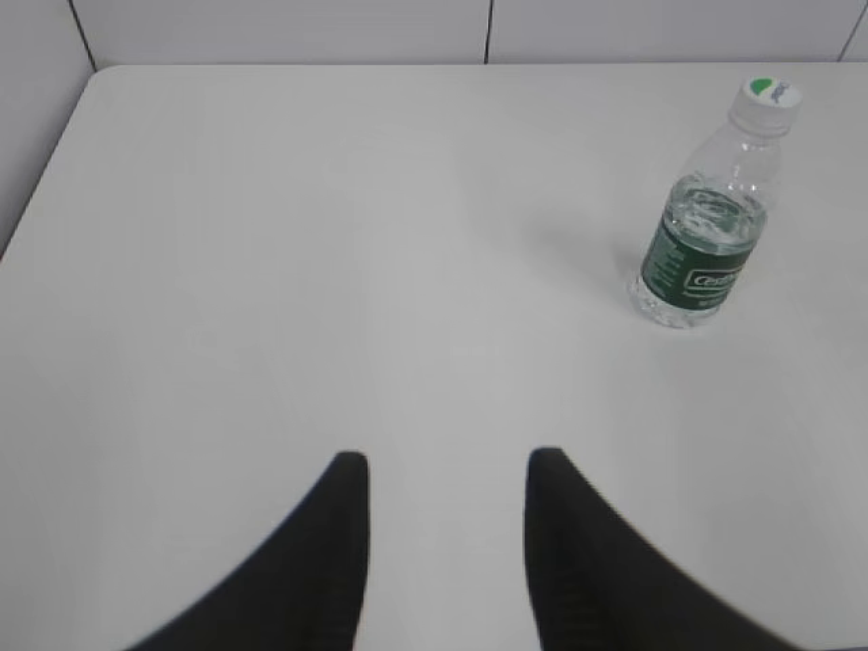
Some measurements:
how far away is the white cap seen at (766, 102) from the bottle seen at (724, 193)
Answer in a sentence.
Answer: As the crow flies, the bottle seen at (724, 193) to the white cap seen at (766, 102) is 2.2 inches.
Is the bottle seen at (724, 193) more than 1 inch in width? (yes/no)
Answer: yes
I'm curious how long the bottle seen at (724, 193) is. Answer in a sentence.
Answer: Along its longest axis, the bottle seen at (724, 193) measures 6.6 inches.
